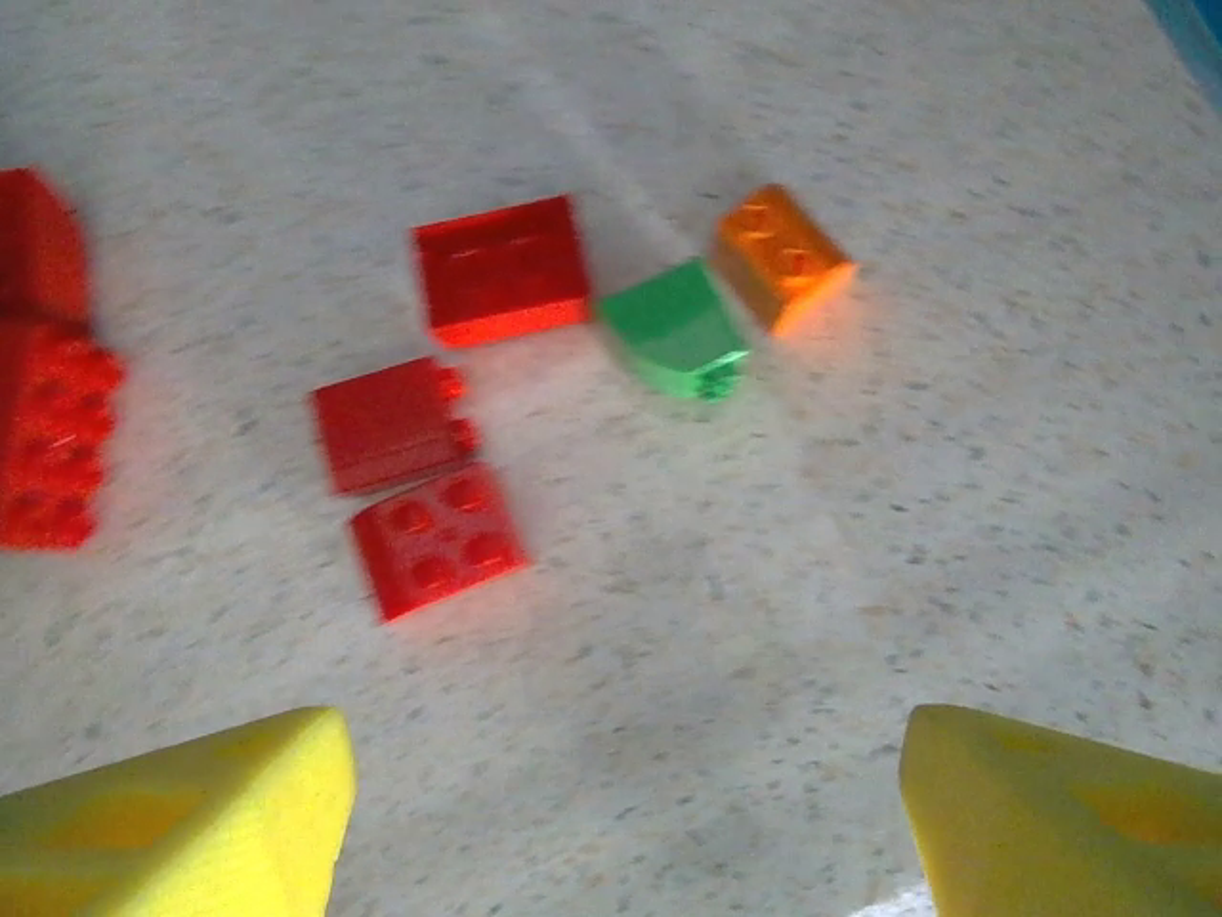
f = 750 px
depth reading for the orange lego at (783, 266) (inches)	8
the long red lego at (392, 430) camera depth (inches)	8
